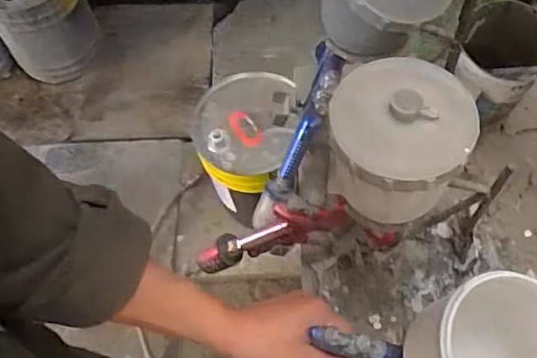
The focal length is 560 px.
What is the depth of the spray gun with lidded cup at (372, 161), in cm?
53.3
